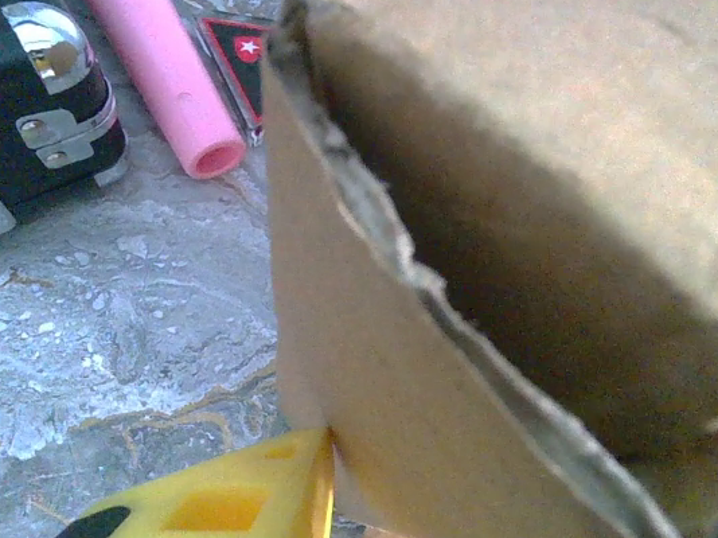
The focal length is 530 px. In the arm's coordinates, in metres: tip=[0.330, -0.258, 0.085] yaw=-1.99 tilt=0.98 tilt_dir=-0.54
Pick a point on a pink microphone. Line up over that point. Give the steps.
Pink microphone: at (152, 53)
Going straight down, the gripper lands at: (352, 492)
Error right in the picture ~ -0.077 m
Error up in the picture ~ 0.132 m
Picture right, in the arm's axes = (cos(yaw), sin(yaw)) = (cos(-1.99), sin(-1.99)) = (-0.407, -0.913)
Picture up, in the arm's axes = (-sin(yaw), cos(yaw)) = (0.913, -0.407)
Move = error right * picture right + error up * picture up = -0.077 * (-0.407, -0.913) + 0.132 * (0.913, -0.407) = (0.152, 0.017) m
New position = tip + move = (0.330, -0.258) + (0.152, 0.017) = (0.482, -0.241) m
Distance to move = sqrt(0.152**2 + 0.017**2) = 0.153 m
Lined up before moving (within 0.02 m)? 0.153 >= 0.02, so no
